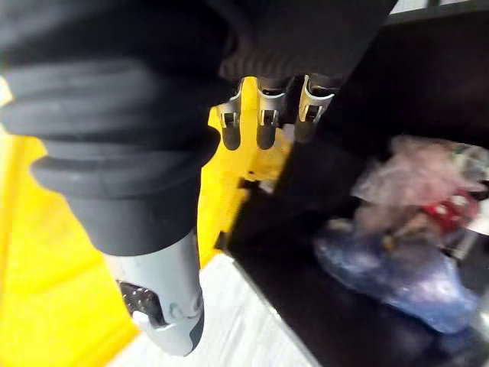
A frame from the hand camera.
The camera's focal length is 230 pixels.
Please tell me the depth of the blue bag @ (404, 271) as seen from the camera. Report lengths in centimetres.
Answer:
38.7 centimetres
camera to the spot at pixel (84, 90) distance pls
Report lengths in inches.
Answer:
1.7 inches
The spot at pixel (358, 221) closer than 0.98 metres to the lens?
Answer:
yes
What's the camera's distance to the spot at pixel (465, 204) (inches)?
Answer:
13.9 inches
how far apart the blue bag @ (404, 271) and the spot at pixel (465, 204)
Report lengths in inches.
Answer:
5.4 inches
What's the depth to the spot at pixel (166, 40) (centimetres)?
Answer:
4.4 centimetres
